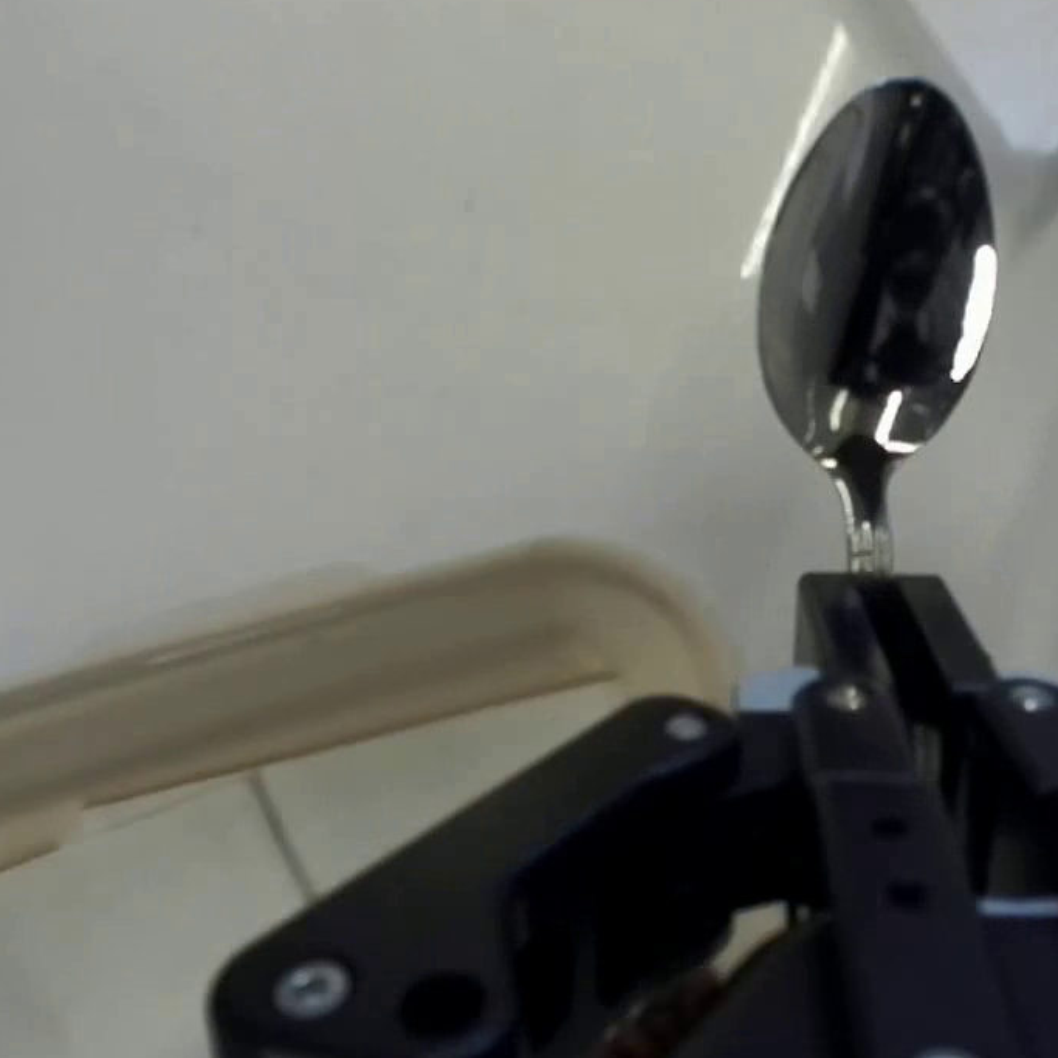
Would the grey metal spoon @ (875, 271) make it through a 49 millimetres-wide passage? Yes.
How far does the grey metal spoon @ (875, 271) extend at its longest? ~55 millimetres.
